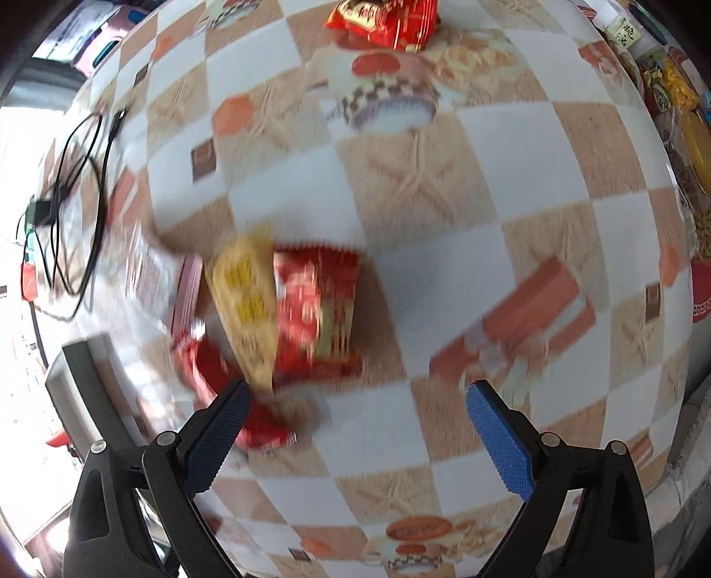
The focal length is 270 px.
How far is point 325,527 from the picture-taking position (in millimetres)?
184

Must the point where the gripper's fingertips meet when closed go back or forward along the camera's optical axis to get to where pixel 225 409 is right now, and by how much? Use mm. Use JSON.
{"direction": "back", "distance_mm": 44}

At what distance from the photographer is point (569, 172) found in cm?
11.4

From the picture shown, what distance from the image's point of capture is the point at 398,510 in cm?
16.9

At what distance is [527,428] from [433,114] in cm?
15.3

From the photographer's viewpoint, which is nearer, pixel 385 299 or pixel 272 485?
pixel 385 299

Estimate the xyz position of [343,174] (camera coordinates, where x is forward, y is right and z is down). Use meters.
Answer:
(0.135, -0.008, -0.069)

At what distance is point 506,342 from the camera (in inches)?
5.44

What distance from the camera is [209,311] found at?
16.1 centimetres

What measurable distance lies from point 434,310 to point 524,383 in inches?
3.00

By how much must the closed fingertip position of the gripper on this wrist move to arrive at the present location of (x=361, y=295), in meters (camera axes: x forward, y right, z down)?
(0.016, 0.001, -0.041)

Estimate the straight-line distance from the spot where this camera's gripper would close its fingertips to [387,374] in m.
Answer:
0.027

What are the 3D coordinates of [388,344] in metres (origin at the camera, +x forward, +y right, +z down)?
(0.148, 0.017, 0.022)

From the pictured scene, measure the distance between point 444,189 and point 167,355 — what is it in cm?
22.3

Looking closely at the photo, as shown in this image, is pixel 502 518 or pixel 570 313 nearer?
pixel 570 313

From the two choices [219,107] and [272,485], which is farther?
[272,485]

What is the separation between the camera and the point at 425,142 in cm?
12.5

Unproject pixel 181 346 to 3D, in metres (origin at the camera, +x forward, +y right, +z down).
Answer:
(0.168, -0.128, 0.031)

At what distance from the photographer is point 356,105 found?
0.126 meters

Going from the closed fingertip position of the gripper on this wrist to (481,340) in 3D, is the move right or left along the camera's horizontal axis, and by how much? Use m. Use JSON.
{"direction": "right", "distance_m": 0.068}

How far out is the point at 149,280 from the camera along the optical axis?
16.6cm

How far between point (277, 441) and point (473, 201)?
0.611ft

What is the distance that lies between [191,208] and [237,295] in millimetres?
78

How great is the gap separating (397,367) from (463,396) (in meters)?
0.045

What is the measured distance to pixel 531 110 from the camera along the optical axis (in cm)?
10.9
